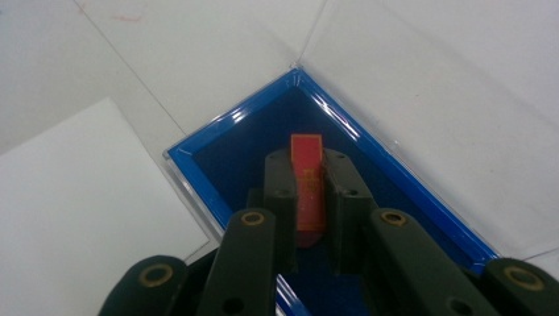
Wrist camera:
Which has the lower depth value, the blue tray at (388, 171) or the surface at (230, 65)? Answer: the blue tray at (388, 171)
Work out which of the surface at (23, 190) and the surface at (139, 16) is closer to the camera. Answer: the surface at (23, 190)
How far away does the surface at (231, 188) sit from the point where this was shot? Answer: 13 cm
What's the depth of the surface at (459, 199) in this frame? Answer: 15 cm
